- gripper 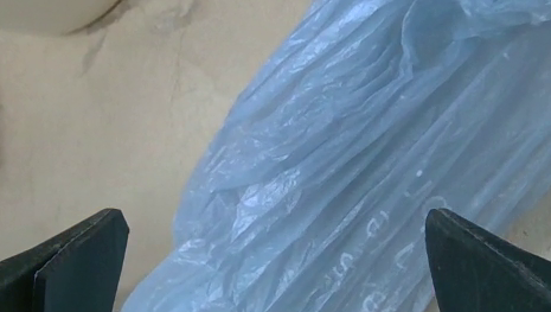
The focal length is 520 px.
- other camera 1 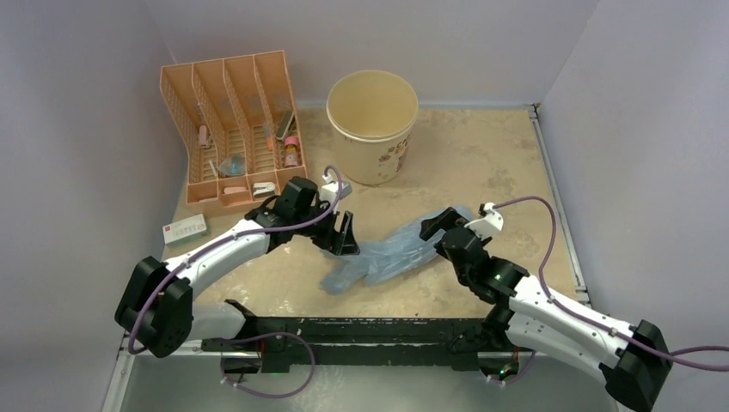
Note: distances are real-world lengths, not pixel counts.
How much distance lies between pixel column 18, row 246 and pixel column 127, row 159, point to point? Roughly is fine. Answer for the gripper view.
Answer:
approx. 6 inches
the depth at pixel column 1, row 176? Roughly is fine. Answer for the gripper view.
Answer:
approx. 17 inches
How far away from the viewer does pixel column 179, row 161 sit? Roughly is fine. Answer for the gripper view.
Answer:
approx. 13 inches
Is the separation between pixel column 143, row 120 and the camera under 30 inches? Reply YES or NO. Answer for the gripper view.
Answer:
YES
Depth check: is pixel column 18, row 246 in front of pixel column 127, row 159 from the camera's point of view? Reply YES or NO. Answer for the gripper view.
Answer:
NO
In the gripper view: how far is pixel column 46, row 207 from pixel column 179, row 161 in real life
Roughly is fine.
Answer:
approx. 6 inches
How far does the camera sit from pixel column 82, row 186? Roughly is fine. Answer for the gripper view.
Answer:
approx. 15 inches
